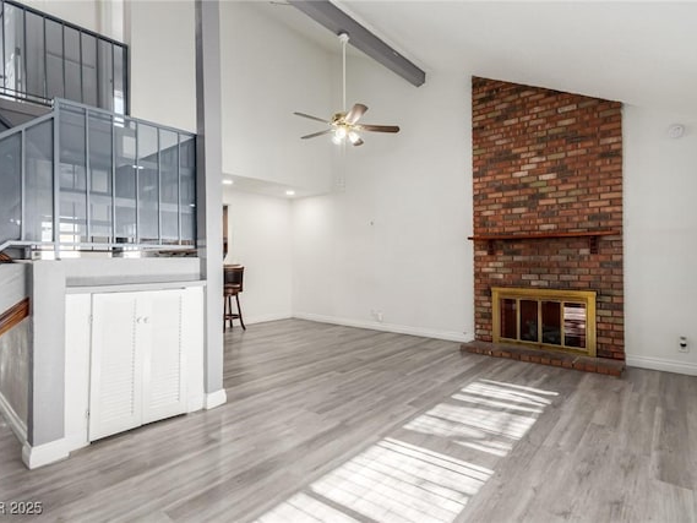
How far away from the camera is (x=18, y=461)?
2.46 m

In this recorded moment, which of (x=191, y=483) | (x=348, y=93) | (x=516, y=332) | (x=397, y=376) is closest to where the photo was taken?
(x=191, y=483)

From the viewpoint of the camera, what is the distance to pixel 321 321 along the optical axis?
741 cm

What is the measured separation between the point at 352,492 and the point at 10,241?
2514mm

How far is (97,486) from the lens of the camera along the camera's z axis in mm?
2167

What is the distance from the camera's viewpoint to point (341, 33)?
4598 mm

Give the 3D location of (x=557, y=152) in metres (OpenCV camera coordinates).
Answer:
(2.59, -1.35, 4.65)

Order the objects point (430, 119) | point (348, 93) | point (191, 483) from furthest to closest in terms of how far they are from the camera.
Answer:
point (348, 93) > point (430, 119) > point (191, 483)

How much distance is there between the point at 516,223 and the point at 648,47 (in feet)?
8.60

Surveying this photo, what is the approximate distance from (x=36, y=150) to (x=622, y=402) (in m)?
4.80

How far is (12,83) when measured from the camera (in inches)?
153

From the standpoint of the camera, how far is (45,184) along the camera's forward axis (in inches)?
103

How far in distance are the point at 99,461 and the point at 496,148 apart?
5258 mm

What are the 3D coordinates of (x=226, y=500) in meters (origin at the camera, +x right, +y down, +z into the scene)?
(-0.63, 1.23, 2.02)

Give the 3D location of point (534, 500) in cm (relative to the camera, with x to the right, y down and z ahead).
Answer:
(96, 123, 194)

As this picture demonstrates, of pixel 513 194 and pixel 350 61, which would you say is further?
pixel 350 61

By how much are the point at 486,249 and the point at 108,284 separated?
437cm

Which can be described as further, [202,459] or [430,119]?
[430,119]

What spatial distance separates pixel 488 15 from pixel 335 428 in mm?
3478

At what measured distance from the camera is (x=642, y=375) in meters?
3.89

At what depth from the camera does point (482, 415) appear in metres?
3.00

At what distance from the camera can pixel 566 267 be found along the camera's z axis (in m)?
4.58

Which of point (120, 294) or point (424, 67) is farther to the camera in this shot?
point (424, 67)
